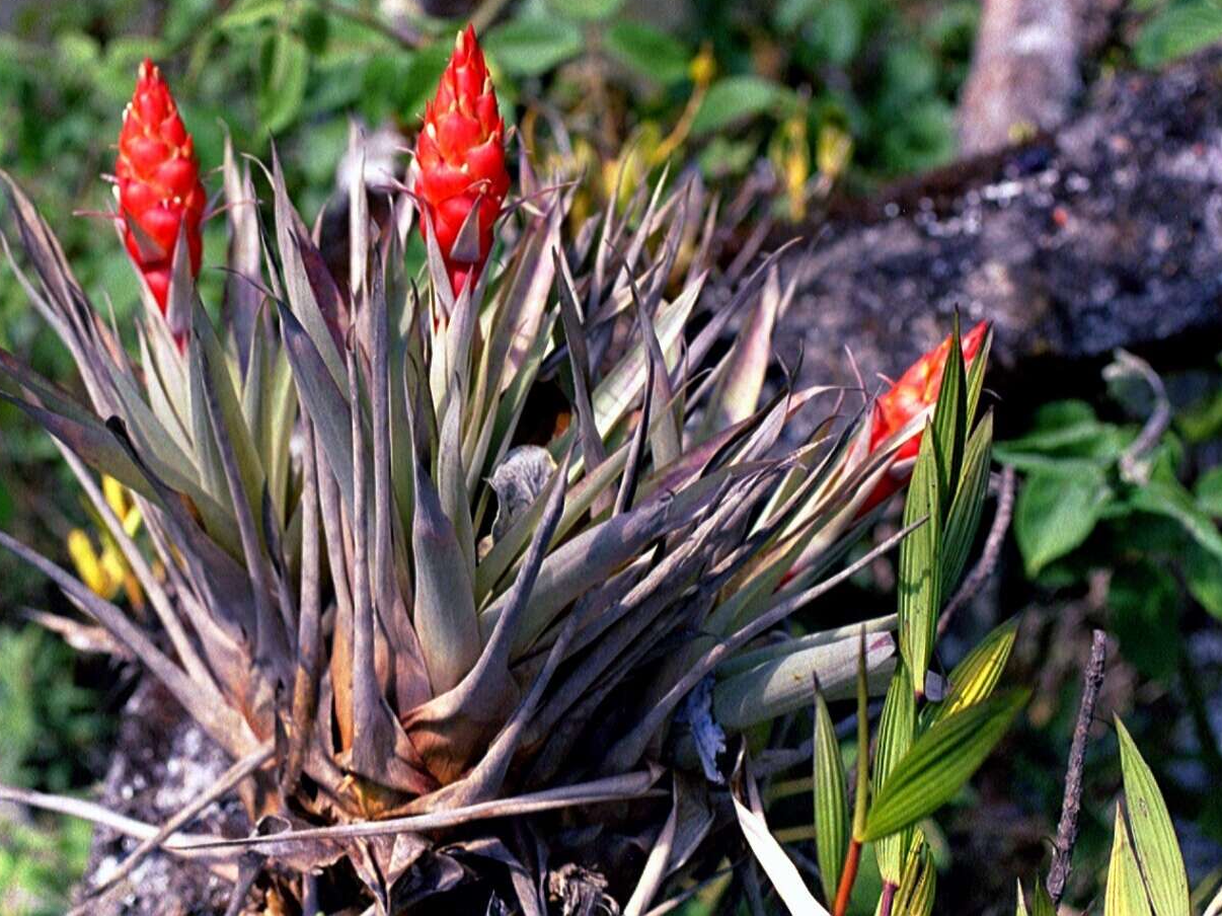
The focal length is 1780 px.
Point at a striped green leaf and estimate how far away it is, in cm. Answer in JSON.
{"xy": [918, 566], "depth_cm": 82.2}
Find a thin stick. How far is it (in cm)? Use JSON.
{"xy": [1077, 771], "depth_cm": 81.8}
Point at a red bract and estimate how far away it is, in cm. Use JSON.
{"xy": [461, 161], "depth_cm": 90.3}
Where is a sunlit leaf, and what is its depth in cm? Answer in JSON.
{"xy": [940, 764], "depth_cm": 75.7}
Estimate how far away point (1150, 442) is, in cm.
129.9
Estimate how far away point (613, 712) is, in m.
0.961
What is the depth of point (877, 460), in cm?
93.2
